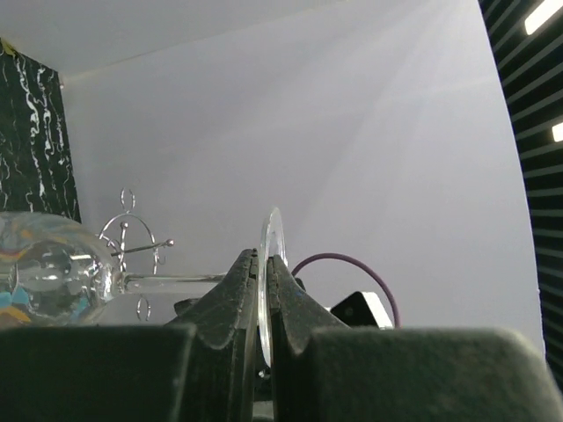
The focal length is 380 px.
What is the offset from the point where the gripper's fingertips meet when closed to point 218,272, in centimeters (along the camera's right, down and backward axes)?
(-13.5, 12.1, -70.9)

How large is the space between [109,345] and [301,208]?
784 mm

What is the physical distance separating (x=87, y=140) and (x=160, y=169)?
214 millimetres

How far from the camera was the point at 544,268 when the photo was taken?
9.241ft

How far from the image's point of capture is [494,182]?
73.8 centimetres

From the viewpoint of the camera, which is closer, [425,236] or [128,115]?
[425,236]

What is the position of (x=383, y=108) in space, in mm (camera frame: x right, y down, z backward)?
(207, -210, -788)

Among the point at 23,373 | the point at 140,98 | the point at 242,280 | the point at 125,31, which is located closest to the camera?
the point at 23,373

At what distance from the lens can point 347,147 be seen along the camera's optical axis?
2.619ft

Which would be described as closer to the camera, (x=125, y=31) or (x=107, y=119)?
(x=125, y=31)

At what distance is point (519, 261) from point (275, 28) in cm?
69.7

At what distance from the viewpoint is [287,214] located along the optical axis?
0.821m

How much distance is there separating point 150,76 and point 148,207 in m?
0.315

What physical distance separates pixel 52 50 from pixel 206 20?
34.9 centimetres

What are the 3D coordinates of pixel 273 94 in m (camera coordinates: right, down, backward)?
(-0.019, -0.256, -0.840)

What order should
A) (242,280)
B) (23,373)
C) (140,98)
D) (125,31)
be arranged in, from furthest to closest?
(140,98), (125,31), (242,280), (23,373)

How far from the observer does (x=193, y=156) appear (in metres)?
0.872

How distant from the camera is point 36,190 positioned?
2.514 ft

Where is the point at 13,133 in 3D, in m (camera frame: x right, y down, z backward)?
(-0.536, -0.156, -0.735)

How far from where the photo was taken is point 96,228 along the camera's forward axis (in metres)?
0.908

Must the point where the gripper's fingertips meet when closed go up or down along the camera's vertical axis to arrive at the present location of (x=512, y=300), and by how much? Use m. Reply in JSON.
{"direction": "down", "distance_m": 0.152}

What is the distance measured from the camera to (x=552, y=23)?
7.928 feet

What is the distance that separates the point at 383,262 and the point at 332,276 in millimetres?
109

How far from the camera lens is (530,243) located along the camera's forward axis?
727mm

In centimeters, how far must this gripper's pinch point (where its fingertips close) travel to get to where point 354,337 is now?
11.6

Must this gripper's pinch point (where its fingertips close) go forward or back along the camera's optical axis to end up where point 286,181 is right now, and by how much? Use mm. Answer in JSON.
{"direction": "forward", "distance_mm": 674}
